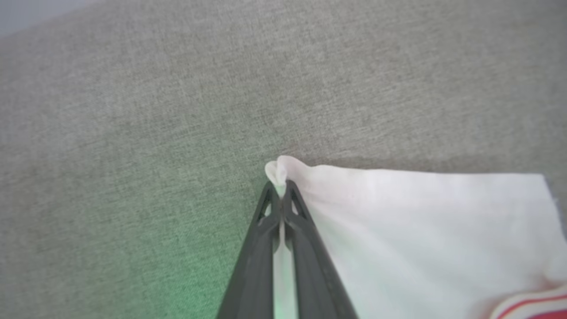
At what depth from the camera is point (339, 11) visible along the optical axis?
5.06 inches

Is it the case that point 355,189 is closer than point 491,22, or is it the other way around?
point 355,189

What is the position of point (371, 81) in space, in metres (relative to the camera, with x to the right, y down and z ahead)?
(0.052, -0.041, 0.125)

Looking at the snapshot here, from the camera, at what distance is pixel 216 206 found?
0.110 meters

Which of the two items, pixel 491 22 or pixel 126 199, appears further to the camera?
pixel 491 22

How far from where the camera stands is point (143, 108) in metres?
0.112

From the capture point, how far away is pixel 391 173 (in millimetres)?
106

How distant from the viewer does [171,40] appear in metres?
0.117

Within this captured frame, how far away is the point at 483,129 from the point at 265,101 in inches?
5.21

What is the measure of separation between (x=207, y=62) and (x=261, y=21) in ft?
0.129

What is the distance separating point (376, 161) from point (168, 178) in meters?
0.110

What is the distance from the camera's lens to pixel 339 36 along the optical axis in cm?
12.6

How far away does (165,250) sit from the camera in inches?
4.20

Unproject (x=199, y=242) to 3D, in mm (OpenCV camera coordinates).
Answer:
(-42, 45, 108)

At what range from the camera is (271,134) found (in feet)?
0.382

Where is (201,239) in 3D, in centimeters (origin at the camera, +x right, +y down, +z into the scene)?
(-4.0, 4.4, 10.8)

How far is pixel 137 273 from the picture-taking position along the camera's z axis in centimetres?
10.5

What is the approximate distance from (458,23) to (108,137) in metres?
0.220

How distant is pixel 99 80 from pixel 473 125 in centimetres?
21.4

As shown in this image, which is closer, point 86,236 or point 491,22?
point 86,236

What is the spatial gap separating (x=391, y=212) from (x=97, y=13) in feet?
0.622
